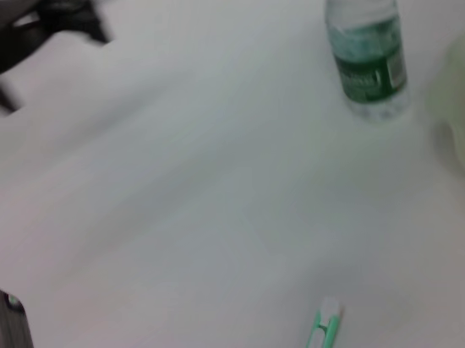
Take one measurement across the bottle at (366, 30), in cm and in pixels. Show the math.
Actual span: about 5.7 cm
Edges: (327, 35), (400, 26)
Span in the image = sqrt((400 - 327)^2 + (35 - 26)^2) = 74 px
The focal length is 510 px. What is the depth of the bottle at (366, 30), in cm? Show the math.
Distance from the camera = focal length * actual span / span in the image = 510 * 5.7 / 74 = 39.3 cm
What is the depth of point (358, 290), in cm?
37.8
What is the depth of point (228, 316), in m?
0.396
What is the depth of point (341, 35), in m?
0.404
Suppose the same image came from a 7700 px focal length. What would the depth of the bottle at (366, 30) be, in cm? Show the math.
Distance from the camera = focal length * actual span / span in the image = 7700 * 5.7 / 74 = 593.1 cm
